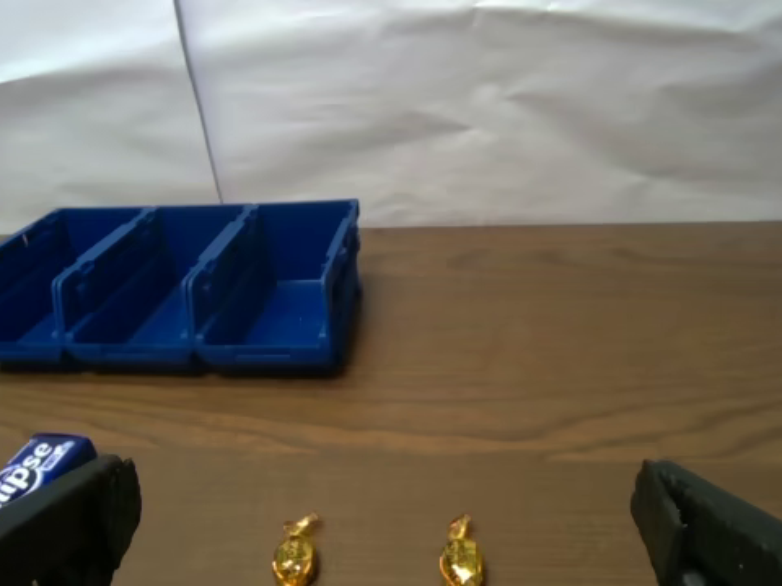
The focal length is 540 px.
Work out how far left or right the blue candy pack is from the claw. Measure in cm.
left 19.6 centimetres
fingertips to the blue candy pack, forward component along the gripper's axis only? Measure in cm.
14.9 centimetres
